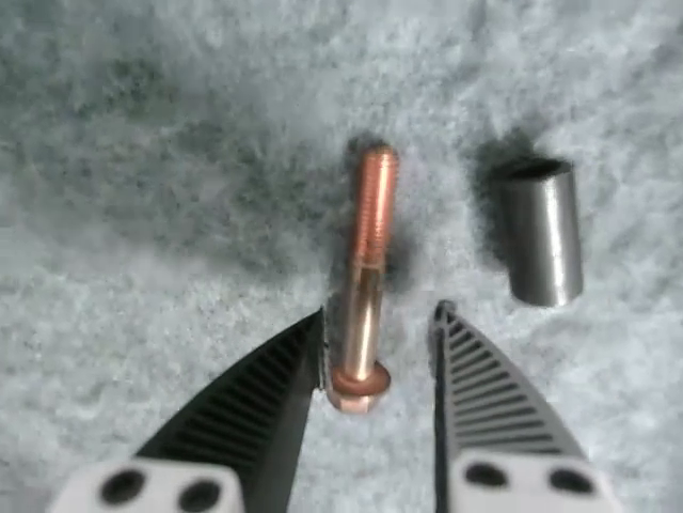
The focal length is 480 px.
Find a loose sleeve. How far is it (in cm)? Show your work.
Location: (541, 229)
Opposite edges: (531, 159), (544, 306)
Size in pixels = √((544 - 531)² + (306 - 159)²) = 148 px
Physical size ≈ 3.6 cm
Distance = focal length × physical size / size in pixels = 480 × 3.6 / 148 = 11.7 cm
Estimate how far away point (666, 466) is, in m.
0.159
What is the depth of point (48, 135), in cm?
12.1
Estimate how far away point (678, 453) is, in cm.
15.6
